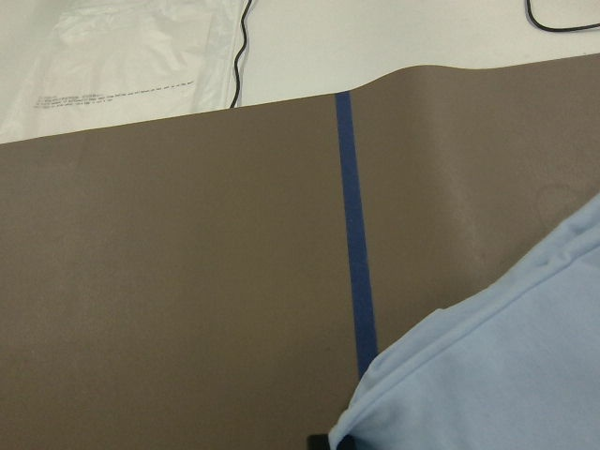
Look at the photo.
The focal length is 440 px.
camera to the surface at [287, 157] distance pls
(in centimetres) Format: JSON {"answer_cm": 28.1}
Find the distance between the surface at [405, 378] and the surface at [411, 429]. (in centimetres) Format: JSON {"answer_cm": 2.0}
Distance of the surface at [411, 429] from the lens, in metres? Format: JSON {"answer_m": 0.180}
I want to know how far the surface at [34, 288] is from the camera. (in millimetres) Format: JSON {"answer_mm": 265}
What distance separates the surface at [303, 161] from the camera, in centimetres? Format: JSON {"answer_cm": 27.7}
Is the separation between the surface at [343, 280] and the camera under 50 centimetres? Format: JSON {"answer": true}
